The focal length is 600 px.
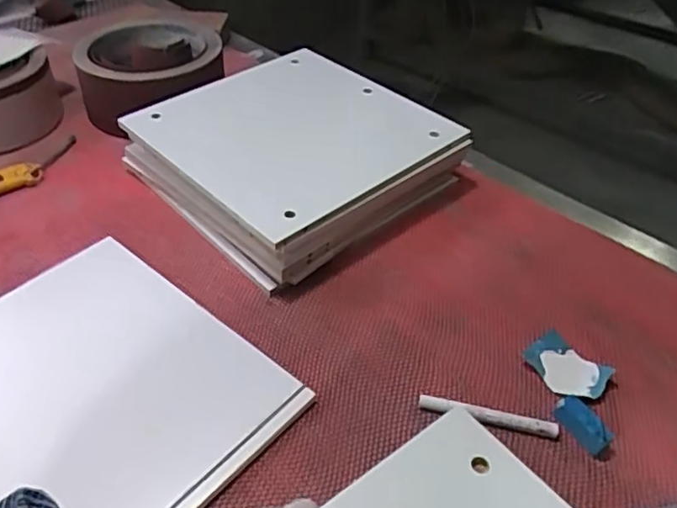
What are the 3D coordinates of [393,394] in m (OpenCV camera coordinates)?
(0.062, 0.161, 0.696)

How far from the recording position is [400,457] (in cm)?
52.8

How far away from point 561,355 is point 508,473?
29.2 cm

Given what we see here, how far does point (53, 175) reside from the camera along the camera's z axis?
0.969 meters

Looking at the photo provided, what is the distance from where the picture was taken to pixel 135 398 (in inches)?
32.04

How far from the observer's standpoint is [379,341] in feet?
2.475

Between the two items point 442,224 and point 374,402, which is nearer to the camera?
point 374,402

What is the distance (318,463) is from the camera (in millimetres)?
632

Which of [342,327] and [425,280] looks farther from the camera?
[425,280]

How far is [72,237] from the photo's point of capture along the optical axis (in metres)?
0.850

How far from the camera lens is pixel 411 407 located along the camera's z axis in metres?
0.686

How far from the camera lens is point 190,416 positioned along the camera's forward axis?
30.18 inches

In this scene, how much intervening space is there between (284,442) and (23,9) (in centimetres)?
119.1

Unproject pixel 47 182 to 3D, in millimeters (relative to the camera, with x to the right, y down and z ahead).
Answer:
(-467, -116, 939)

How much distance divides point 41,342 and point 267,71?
612 millimetres

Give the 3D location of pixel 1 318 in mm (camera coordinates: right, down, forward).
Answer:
(-516, 99, 890)

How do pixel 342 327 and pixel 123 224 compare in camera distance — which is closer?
pixel 342 327

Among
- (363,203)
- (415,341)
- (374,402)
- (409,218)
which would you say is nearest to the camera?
(374,402)

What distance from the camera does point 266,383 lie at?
709 mm

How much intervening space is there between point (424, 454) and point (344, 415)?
166mm

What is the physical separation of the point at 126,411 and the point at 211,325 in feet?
0.649

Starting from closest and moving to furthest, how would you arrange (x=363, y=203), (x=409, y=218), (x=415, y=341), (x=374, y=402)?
(x=374, y=402) → (x=415, y=341) → (x=363, y=203) → (x=409, y=218)

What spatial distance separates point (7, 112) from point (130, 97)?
0.197 m
